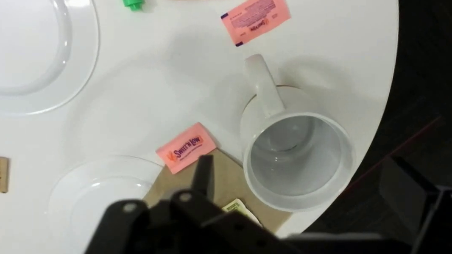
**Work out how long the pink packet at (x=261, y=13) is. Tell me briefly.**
The real-world length of the pink packet at (x=261, y=13) comes to approximately 6.3 cm.

